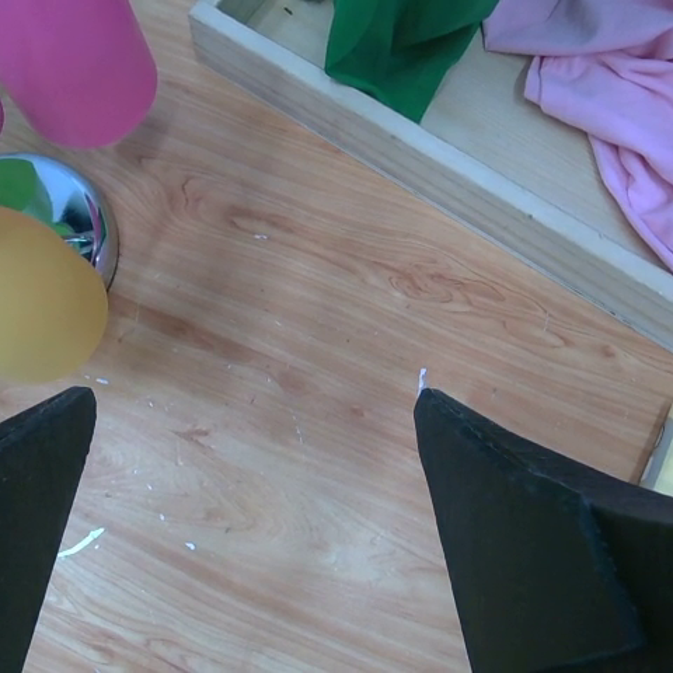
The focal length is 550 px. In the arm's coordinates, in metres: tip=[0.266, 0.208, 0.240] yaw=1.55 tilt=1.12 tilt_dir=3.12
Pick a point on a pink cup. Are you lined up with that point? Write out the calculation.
Pink cup: pixel (73, 62)
Going straight down, the gripper lands at: (266, 446)
Error right in the image ≈ -0.090 m
Error up in the image ≈ 0.168 m
Image right, in the arm's axes = (cos(yaw), sin(yaw)) = (cos(1.55), sin(1.55)) = (0.021, 1.000)
Image up, in the arm's axes = (-sin(yaw), cos(yaw)) = (-1.000, 0.021)
Move = error right × image right + error up × image up = -0.090 × (0.021, 1.000) + 0.168 × (-1.000, 0.021) = (-0.170, -0.086) m
Goal = tip + move = (0.266, 0.208) + (-0.170, -0.086) = (0.096, 0.122) m
Length of the move = √((-0.170)² + (-0.086)²) = 0.191 m
Lined up (within 0.02 m)? 0.191 ≥ 0.02, so no
